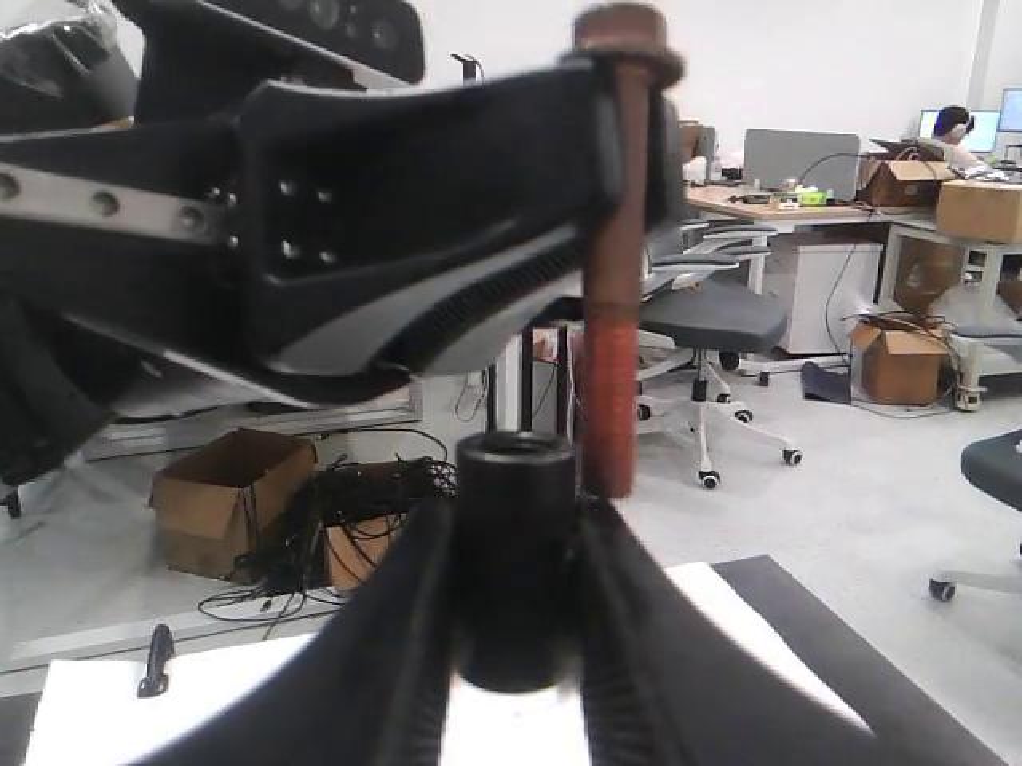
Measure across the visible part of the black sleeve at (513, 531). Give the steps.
Real size ~ 3.4 cm
Endpoints: (508, 693), (517, 431)
Size in pixels = sqrt((517 - 508)**2 + (693 - 431)**2) = 262 px
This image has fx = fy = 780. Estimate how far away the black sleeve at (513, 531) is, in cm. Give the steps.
Distance from the camera = focal length * real size / size in pixels = 780 * 3.4 / 262 = 10.1 cm
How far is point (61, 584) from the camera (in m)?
2.029
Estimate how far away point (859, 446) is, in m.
2.821
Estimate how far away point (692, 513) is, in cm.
236.4
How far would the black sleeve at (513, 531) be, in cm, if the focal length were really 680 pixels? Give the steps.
Distance from the camera = focal length * real size / size in pixels = 680 * 3.4 / 262 = 8.8 cm
